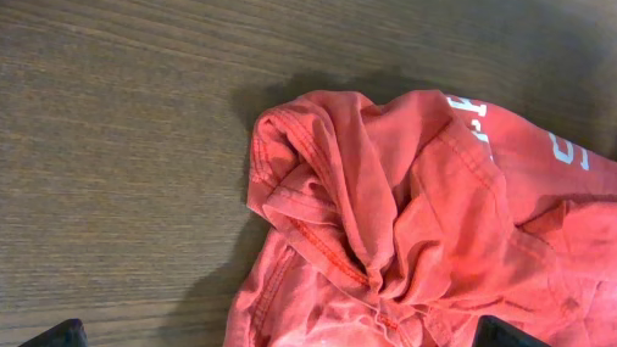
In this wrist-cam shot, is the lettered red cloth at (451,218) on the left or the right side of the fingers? right
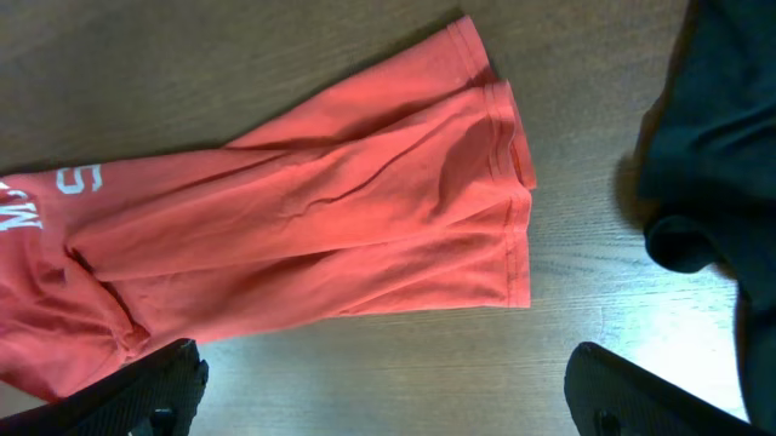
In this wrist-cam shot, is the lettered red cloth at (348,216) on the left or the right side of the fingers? left
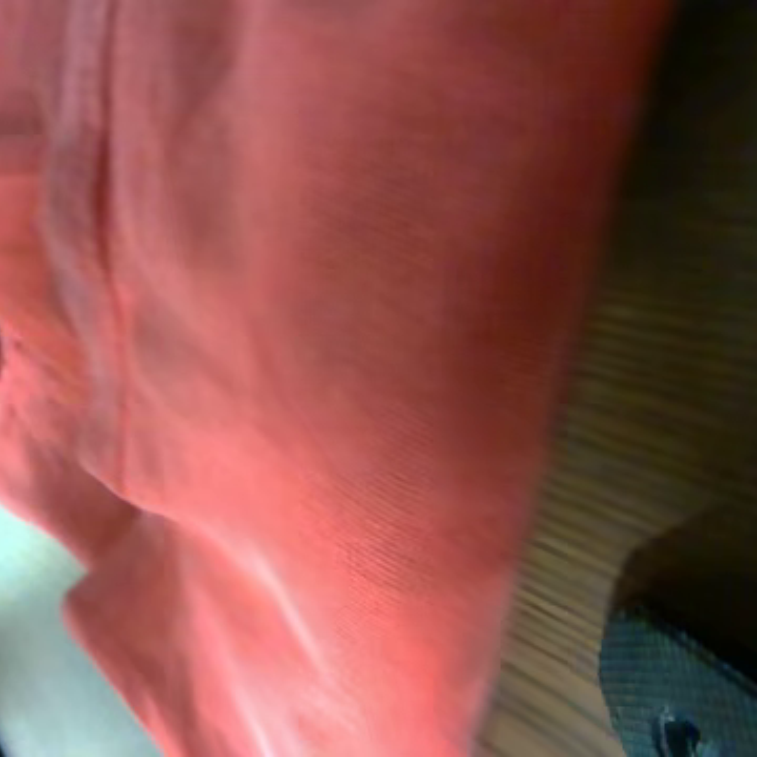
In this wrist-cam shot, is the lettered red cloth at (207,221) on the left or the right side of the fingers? left
